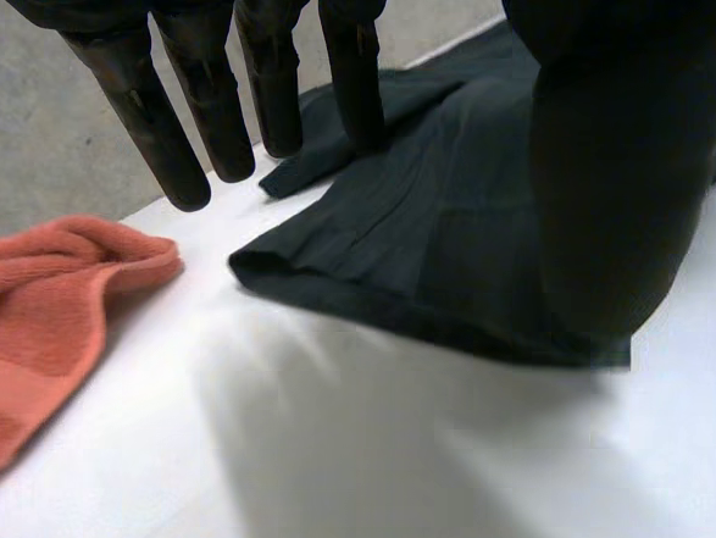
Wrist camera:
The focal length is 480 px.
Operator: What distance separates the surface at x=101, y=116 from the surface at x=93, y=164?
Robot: Estimated: 5.9 centimetres.
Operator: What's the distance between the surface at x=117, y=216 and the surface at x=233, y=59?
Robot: Approximately 25.8 centimetres.
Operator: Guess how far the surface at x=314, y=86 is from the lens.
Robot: That's 69.8 centimetres.
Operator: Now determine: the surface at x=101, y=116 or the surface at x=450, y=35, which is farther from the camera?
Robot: Looks like the surface at x=450, y=35.
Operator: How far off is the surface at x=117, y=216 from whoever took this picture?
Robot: Around 62.4 centimetres.
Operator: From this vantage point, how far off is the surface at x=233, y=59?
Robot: Looks like 63.7 centimetres.
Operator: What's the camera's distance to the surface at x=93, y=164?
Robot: The camera is 59.5 centimetres from the surface at x=93, y=164.
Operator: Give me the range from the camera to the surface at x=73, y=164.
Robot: Approximately 58.6 centimetres.
